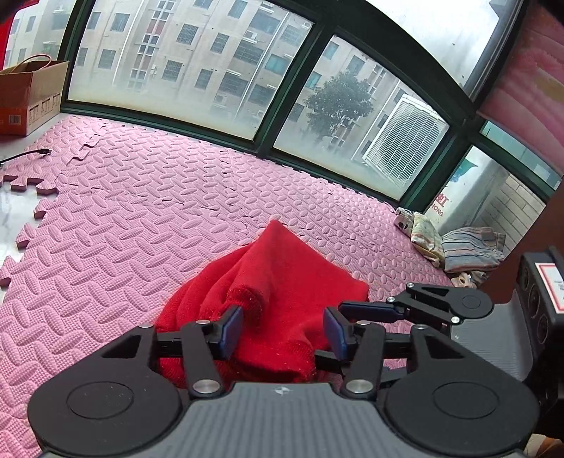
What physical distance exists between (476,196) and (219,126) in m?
1.125

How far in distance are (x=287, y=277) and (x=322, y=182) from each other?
0.548 metres

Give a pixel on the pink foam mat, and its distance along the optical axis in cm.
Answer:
(141, 218), 29.9 cm

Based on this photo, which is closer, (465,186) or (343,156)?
(343,156)

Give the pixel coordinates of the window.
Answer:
(247, 70)

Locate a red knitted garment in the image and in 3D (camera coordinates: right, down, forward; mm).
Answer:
(282, 282), at (-1, 29, 223)

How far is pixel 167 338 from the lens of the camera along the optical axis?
0.298ft

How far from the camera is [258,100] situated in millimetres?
606

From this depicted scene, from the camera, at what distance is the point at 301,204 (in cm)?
53.6

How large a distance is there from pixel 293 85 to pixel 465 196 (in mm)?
905

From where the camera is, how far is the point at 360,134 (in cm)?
73.7

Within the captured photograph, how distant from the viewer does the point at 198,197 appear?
391 millimetres

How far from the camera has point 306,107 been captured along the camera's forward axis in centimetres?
64.5

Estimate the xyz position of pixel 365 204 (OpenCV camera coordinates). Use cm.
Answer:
(24.6, -13.2, 75.3)

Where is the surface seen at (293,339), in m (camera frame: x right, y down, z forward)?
(0.007, 0.064, 0.176)

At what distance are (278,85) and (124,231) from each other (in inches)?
21.29

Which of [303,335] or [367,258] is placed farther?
[367,258]

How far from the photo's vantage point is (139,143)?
43.4cm

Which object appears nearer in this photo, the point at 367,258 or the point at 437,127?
the point at 367,258

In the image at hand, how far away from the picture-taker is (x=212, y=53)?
491mm
